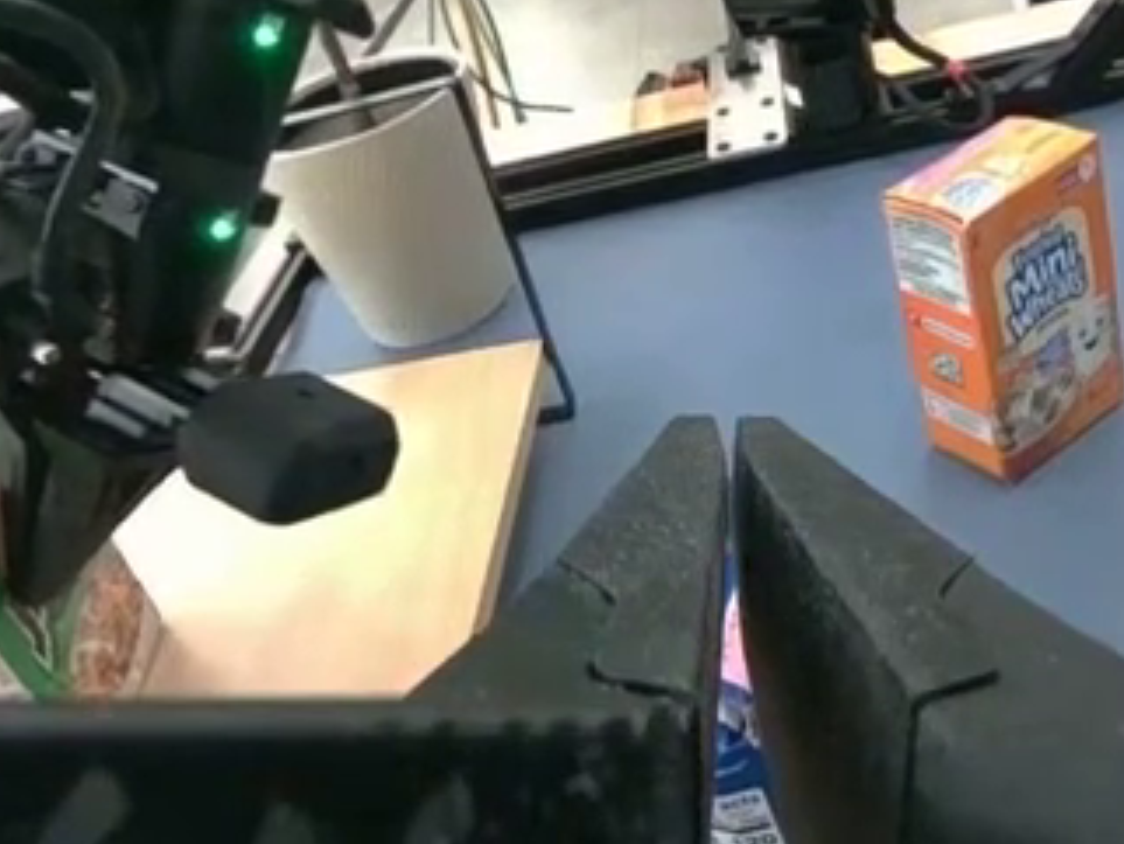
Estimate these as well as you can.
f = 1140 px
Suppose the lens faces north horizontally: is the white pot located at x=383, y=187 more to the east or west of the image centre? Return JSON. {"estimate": "west"}
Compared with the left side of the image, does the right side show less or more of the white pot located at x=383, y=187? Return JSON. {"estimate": "less"}
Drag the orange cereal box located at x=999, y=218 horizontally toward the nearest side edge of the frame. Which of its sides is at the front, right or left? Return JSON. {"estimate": "right"}
